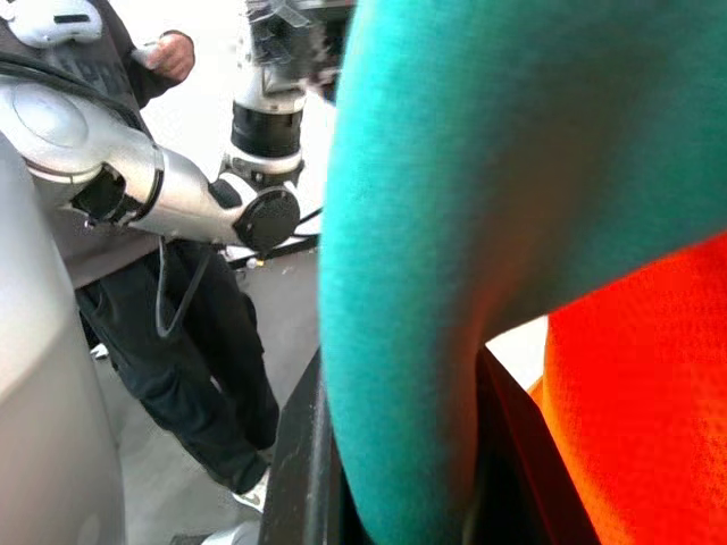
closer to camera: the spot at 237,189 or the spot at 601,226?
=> the spot at 601,226
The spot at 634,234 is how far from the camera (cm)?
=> ~6.2 cm
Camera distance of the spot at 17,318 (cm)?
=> ~18.4 cm
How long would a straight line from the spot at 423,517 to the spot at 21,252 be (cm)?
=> ~20.9 cm
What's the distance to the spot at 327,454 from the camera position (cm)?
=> ~6.1 cm
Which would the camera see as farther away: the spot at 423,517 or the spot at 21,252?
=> the spot at 21,252
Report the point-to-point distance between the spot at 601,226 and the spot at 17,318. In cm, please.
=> ~21.5 cm
